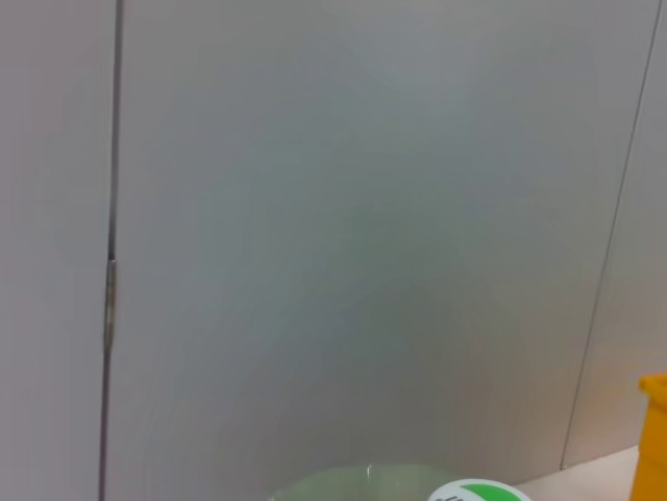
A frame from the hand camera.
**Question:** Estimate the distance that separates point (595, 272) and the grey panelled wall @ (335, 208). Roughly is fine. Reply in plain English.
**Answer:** The distance is about 10 inches.

